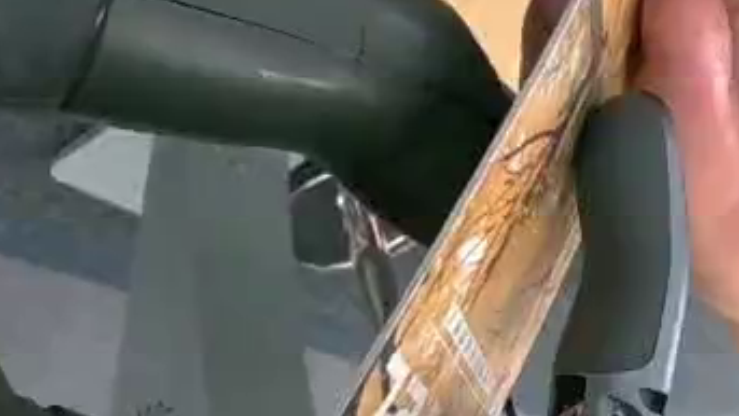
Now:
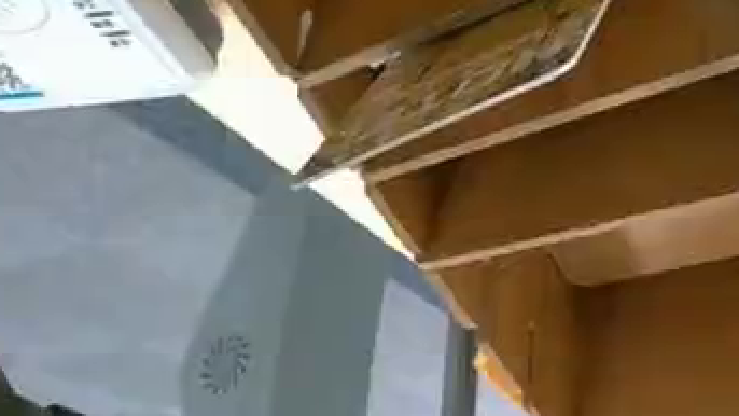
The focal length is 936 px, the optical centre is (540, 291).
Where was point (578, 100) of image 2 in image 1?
out of view
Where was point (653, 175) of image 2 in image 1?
out of view
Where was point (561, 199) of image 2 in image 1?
out of view
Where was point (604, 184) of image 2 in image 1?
out of view
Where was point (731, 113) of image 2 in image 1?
out of view
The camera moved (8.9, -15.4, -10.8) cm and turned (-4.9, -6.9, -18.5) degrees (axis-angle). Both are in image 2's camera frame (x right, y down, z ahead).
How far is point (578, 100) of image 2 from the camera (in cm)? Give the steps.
Same point in image 1: out of view, so can't triangulate
Depth by eye ≈ 17.5 cm
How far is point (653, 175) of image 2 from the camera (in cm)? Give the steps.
Same point in image 1: out of view, so can't triangulate
Depth by eye ≈ 18.9 cm
